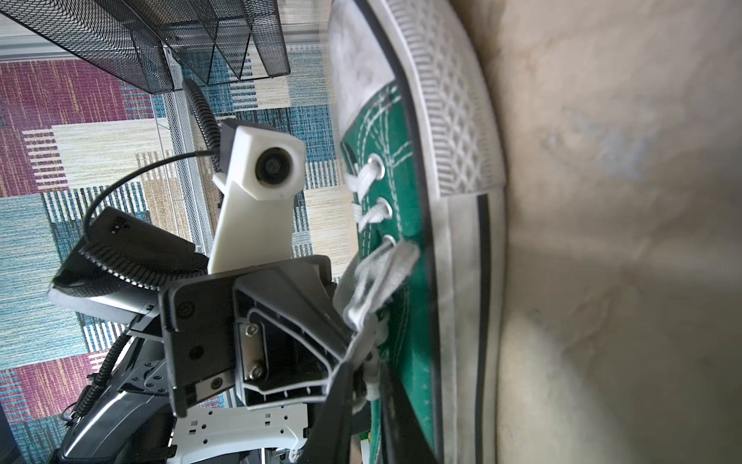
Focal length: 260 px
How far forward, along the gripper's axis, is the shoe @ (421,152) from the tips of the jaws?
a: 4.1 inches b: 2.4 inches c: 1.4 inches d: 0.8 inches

d: 0.8 inches

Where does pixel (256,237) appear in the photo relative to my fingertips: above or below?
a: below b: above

b: above

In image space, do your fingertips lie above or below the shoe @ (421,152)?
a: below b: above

a: below

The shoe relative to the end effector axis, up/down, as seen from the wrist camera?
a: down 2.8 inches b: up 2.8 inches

b: up 2.8 inches

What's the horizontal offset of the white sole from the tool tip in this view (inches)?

Right 0.8 inches

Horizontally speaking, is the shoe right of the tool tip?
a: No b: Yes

b: Yes

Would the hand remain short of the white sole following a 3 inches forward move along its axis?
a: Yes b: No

b: No

